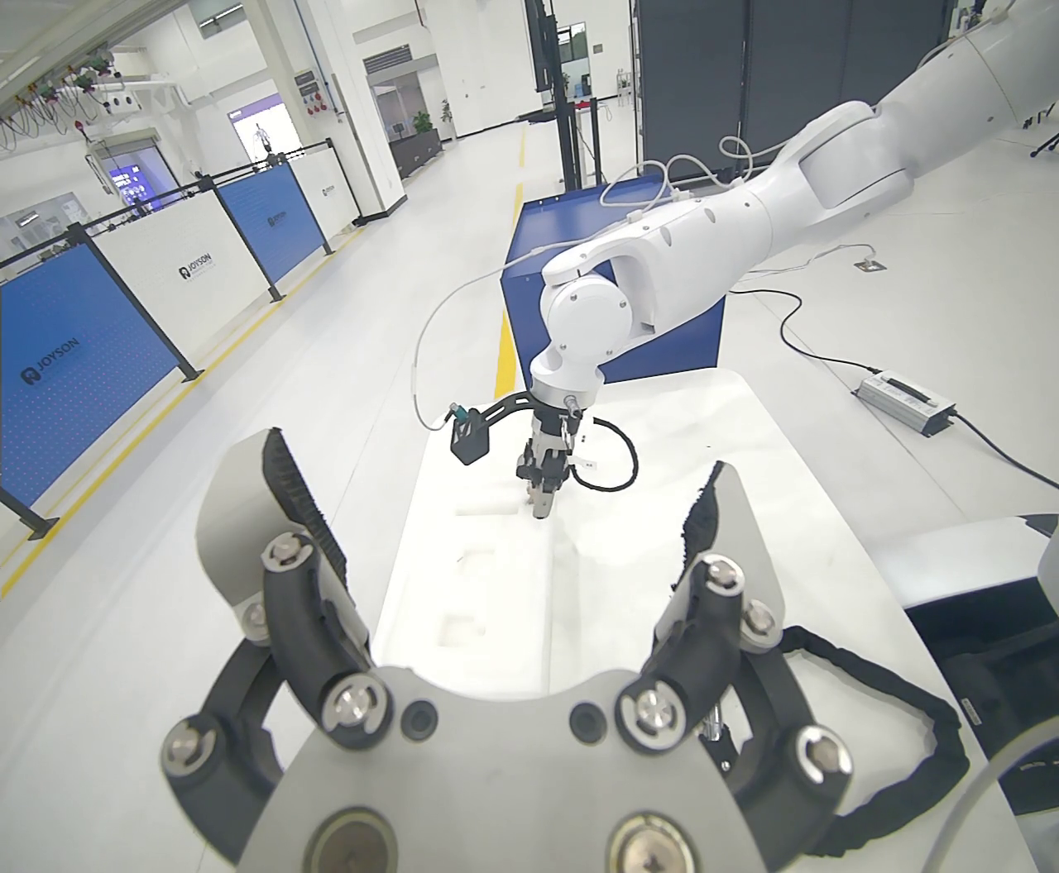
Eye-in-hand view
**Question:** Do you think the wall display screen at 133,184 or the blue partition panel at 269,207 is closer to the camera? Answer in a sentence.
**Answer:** The blue partition panel is closest.

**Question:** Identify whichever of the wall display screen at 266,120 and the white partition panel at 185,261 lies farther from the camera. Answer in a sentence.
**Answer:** The more distant is the wall display screen.

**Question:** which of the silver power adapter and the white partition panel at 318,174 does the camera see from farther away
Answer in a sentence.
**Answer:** The white partition panel sits farther back.

